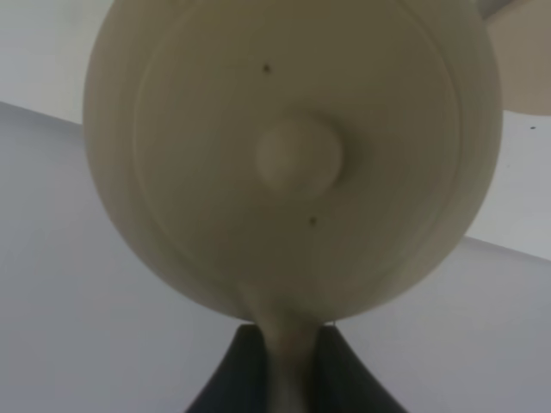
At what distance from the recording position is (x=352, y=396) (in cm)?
8.7

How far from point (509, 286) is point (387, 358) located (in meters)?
0.147

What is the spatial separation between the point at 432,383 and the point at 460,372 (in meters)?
0.032

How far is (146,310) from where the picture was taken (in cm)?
39.0

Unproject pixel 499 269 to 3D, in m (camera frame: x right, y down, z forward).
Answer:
(0.215, 0.059, 0.516)

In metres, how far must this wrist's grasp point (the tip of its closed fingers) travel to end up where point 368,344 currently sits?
0.372

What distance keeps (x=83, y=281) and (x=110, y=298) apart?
0.074 ft

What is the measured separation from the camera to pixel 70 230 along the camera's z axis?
1.183 feet

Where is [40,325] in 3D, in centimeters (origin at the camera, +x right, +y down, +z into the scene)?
(-16.8, 8.2, 37.1)

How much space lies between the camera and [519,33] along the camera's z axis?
0.205 meters

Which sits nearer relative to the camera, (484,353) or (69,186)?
(69,186)

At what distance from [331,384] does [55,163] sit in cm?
30.3

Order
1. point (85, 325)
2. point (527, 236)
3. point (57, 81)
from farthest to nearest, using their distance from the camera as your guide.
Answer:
point (527, 236) → point (85, 325) → point (57, 81)

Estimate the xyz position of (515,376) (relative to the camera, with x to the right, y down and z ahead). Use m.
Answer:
(0.239, 0.169, 0.535)

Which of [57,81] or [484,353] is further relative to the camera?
[484,353]

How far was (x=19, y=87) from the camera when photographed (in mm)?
294

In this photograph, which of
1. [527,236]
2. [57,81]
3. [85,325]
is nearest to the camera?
[57,81]

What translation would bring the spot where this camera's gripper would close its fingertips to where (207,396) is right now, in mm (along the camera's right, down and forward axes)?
(-16, 1, -35)

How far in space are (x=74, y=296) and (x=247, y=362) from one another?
0.309 meters

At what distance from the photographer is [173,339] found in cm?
40.0

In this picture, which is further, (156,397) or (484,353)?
(484,353)

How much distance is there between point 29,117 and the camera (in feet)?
1.071

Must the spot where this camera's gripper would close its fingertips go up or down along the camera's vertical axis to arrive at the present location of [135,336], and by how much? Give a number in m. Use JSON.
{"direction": "down", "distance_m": 0.065}

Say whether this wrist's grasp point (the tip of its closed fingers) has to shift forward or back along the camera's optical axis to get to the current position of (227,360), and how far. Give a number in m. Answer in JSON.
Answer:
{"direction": "back", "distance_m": 0.023}

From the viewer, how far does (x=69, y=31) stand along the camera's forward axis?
24.8 cm

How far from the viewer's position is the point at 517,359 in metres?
0.534

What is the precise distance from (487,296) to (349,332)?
149 millimetres
